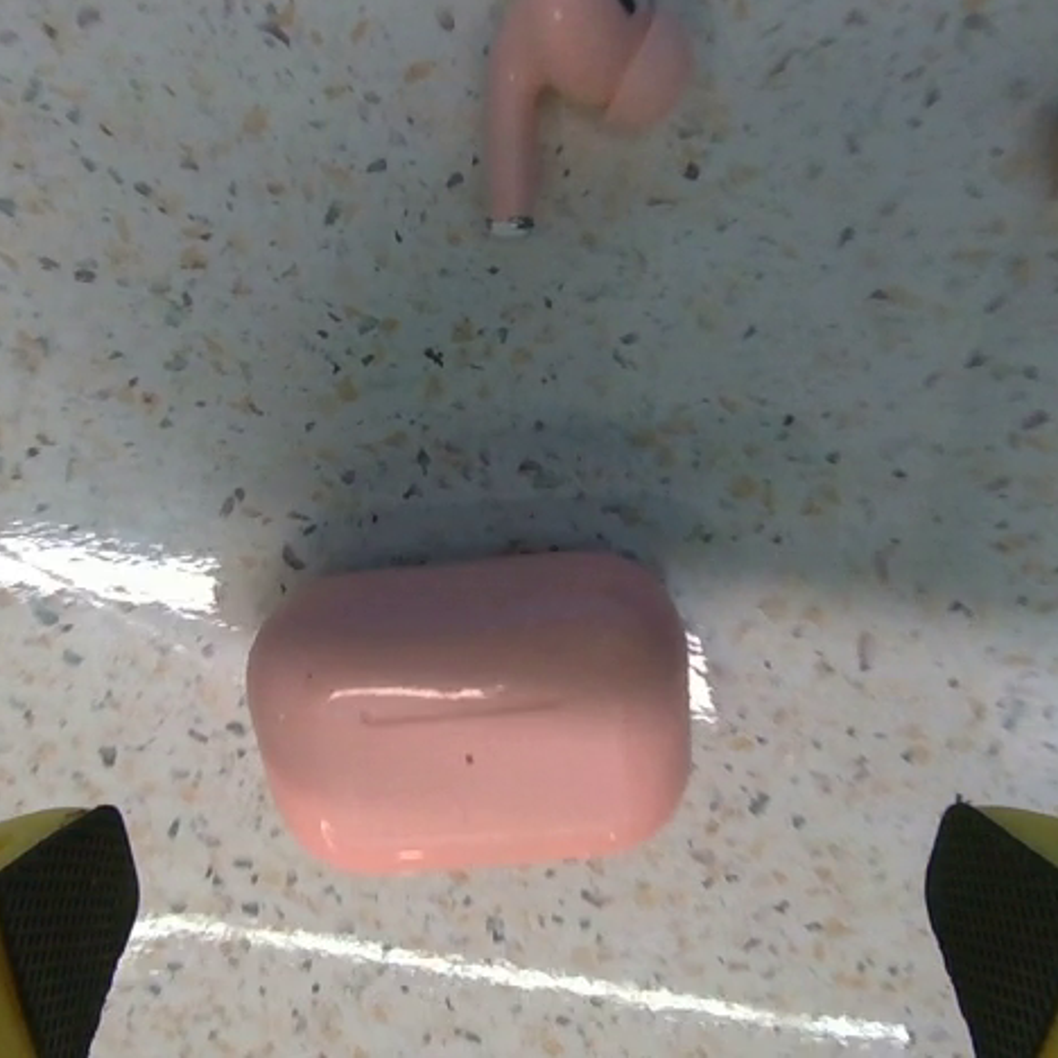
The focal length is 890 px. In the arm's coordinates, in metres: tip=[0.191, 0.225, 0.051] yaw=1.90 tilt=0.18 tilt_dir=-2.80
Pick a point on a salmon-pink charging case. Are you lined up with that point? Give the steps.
Salmon-pink charging case: pixel (482, 713)
Going straight down, the gripper lands at: (526, 734)
Error right in the image ≈ -0.005 m
Error up in the image ≈ 0.003 m
Image right, in the arm's axes = (cos(yaw), sin(yaw)) = (cos(1.90), sin(1.90)) = (-0.323, 0.946)
Image up, in the arm's axes = (-sin(yaw), cos(yaw)) = (-0.946, -0.323)
Move = error right × image right + error up × image up = -0.005 × (-0.323, 0.946) + 0.003 × (-0.946, -0.323) = (-0.001, -0.006) m
Target = tip + move = (0.191, 0.225) + (-0.001, -0.006) = (0.190, 0.219) m
Distance to move = √((-0.001)² + (-0.006)²) = 0.006 m
Lined up (within 0.02 m)? 0.006 < 0.02, so yes
